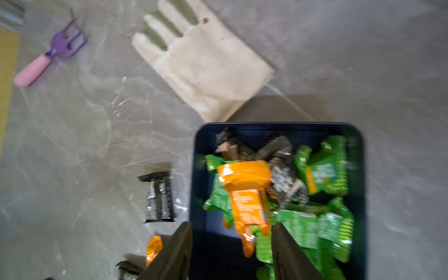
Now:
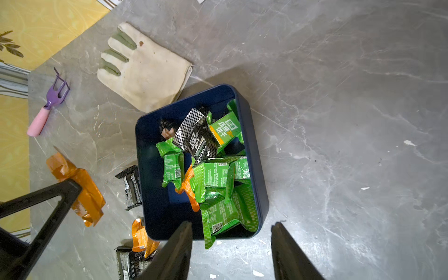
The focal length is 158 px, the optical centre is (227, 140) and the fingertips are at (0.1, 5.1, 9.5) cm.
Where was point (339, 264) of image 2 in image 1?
out of view
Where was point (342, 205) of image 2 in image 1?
out of view
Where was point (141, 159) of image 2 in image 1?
[193, 175]
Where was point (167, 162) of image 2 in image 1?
[218, 184]
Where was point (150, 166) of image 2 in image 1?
[197, 183]
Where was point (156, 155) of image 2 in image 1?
[204, 169]
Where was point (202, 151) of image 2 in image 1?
[294, 197]
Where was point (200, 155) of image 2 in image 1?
[289, 201]
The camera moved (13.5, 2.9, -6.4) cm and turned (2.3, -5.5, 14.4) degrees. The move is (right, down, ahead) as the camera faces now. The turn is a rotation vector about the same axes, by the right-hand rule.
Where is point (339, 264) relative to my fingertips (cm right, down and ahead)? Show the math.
Match in image 1: out of view, so can't triangulate
Depth by eye ≈ 20.3 cm
Right of the camera ≈ 14.5 cm
Down from the camera ≈ 14.9 cm
Offset = (right, down, depth) - fingertips = (14.5, 14.9, 20.3) - (0.1, 5.1, 9.5) = (14.4, 9.8, 10.8) cm
Between the fingers? no
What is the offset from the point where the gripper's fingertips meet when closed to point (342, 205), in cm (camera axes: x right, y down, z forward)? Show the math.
Match in image 1: out of view, so can't triangulate
Depth by eye ≈ 20.5 cm
Right of the camera ≈ 14.9 cm
Down from the camera ≈ 7.9 cm
Offset = (right, down, depth) - fingertips = (14.9, 7.9, 20.5) - (0.1, 5.1, 9.5) = (14.8, 2.8, 11.0) cm
Between the fingers? no
